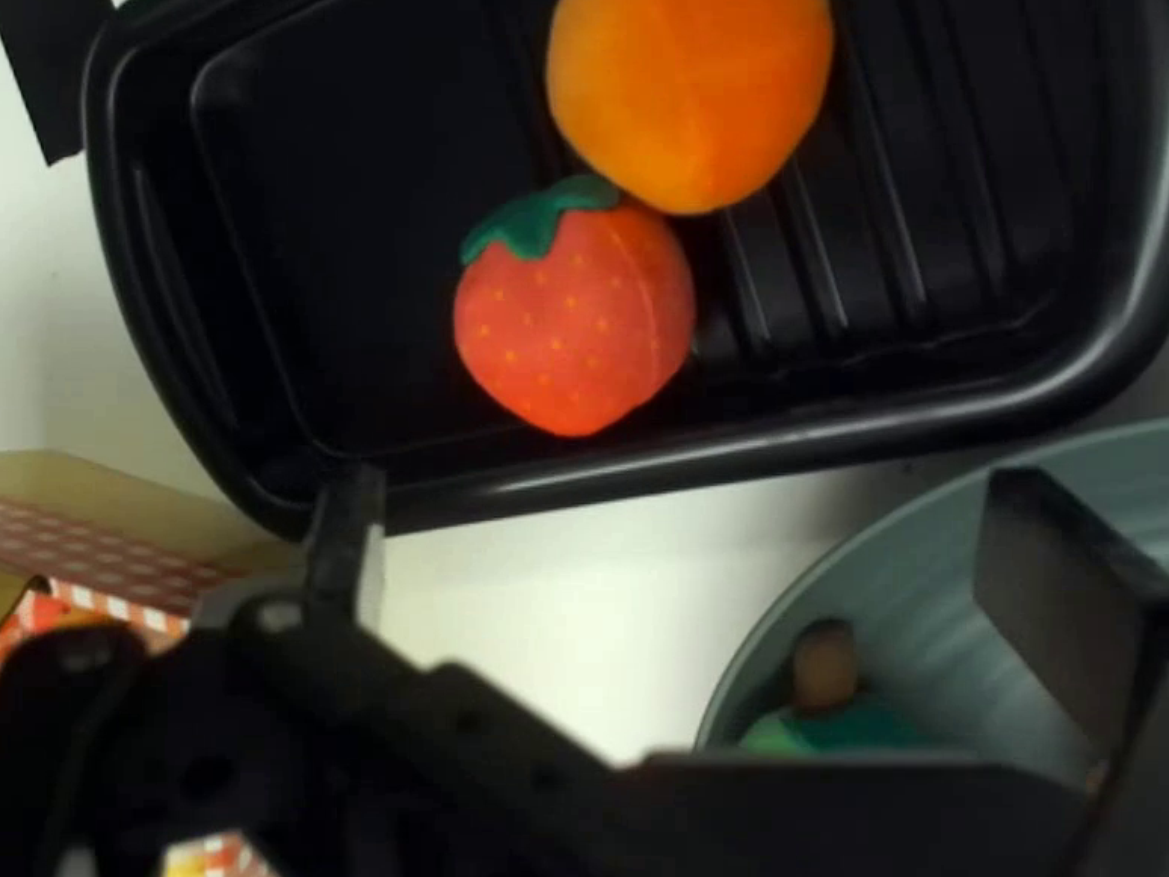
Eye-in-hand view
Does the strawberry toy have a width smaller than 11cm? Yes
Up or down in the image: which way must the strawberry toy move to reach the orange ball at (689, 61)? Up
